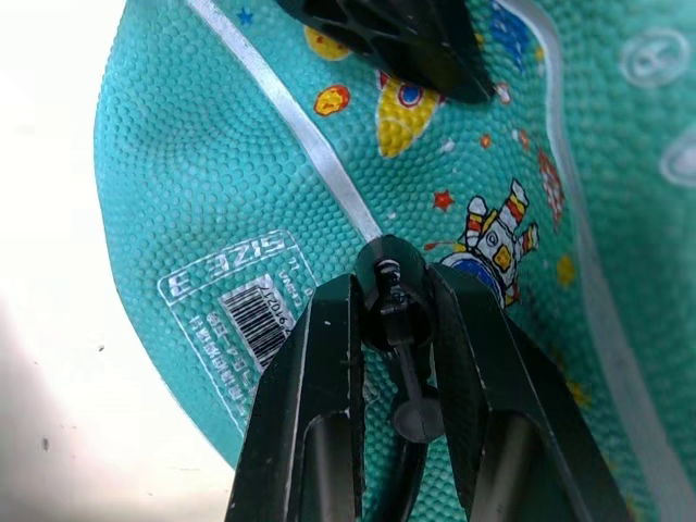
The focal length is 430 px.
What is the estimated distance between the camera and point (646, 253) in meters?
0.062

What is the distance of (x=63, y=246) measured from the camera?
15.8 centimetres

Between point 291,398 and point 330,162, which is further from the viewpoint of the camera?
point 330,162

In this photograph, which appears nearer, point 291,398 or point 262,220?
point 291,398

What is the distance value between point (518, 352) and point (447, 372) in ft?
0.050

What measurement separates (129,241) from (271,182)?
0.117 ft

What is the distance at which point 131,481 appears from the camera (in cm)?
15.2

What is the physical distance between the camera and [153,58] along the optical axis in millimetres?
97

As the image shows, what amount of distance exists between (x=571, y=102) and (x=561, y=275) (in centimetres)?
3.1

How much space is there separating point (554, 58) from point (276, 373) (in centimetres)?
7.0

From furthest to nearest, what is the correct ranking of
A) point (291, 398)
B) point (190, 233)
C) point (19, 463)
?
1. point (19, 463)
2. point (190, 233)
3. point (291, 398)

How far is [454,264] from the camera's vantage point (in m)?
0.115

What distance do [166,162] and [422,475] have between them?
0.309ft

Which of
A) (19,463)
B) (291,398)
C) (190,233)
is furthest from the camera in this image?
(19,463)

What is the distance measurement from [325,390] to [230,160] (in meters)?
0.063

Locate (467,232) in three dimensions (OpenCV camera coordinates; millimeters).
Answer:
(30, -7, 110)

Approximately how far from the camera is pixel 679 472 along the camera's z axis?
6.8 cm

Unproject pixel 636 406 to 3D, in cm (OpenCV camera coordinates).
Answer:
(4.7, 2.4, 7.0)

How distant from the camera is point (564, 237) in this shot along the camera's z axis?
7.8 cm

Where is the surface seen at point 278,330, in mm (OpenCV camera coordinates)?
(-17, 17, 102)

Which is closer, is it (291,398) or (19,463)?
(291,398)

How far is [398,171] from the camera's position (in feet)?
0.357

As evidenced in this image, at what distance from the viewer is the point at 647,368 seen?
0.066 metres
